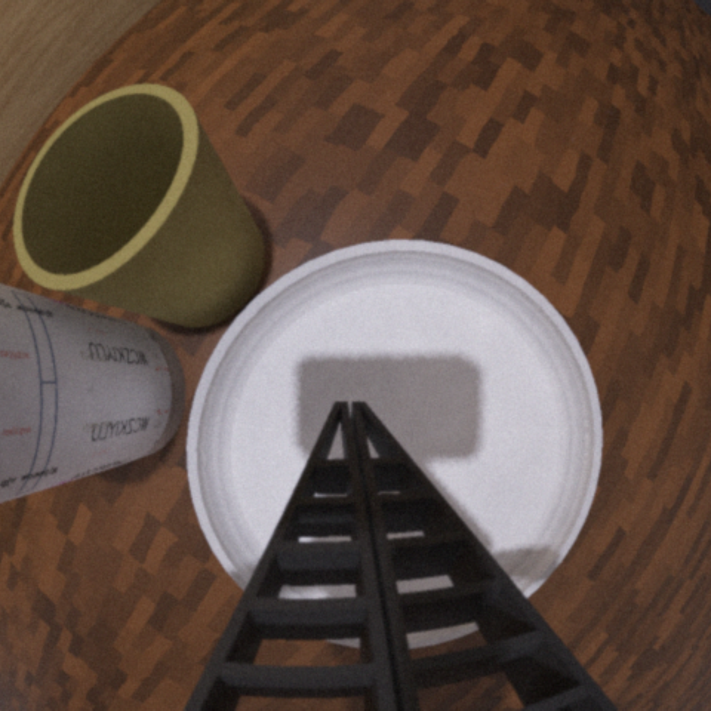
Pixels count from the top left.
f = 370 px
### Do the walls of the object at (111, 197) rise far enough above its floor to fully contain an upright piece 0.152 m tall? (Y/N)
N

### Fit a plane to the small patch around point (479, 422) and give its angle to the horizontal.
0 degrees

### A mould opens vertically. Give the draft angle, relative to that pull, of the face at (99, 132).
1 degree

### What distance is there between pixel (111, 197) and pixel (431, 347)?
0.149 m

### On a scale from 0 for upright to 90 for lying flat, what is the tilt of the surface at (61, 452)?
0 degrees

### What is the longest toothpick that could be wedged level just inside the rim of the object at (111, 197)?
0.060 m

